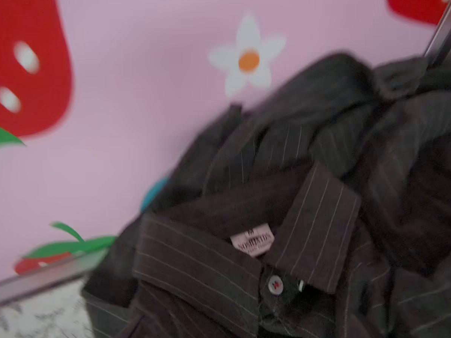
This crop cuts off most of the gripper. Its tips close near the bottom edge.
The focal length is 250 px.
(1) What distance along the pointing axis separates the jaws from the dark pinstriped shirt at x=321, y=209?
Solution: 9.0 centimeters
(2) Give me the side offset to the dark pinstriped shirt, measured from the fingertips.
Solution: right: 5.3 centimeters
